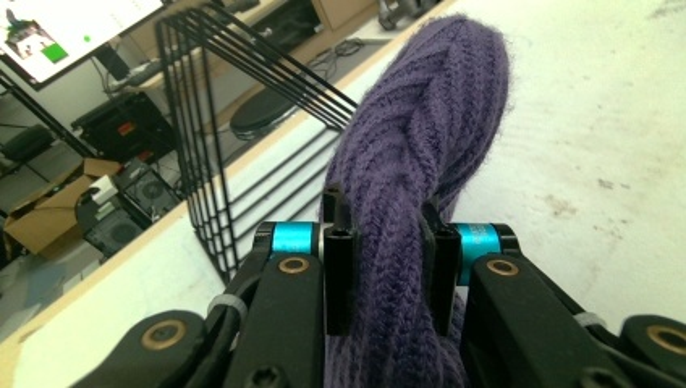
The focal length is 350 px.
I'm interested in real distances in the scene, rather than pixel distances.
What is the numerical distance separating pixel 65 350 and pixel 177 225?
0.150 m

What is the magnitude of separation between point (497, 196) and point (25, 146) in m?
3.065

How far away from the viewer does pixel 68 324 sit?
35.0cm

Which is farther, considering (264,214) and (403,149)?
(264,214)

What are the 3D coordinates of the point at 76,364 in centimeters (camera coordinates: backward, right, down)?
(-30.0, -22.9, 14.7)

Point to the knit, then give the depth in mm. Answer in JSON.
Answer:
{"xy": [413, 154], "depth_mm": 94}

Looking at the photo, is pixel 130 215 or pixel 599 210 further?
pixel 130 215

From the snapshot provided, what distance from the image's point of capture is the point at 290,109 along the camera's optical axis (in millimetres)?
1180

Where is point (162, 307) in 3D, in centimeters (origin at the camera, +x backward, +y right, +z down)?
(-30.6, -15.8, 10.0)

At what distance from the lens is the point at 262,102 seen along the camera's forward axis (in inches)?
51.14

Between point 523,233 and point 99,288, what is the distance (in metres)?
0.412

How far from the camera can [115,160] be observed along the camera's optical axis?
2543 millimetres

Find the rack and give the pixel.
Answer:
(206, 131)

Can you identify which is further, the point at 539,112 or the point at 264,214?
the point at 264,214

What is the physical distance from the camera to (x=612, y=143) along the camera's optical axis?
23.4 cm

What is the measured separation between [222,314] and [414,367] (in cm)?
4.5

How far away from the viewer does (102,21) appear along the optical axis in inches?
54.72

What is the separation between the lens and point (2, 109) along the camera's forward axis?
7.792 feet

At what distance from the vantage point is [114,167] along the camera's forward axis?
2.389 meters
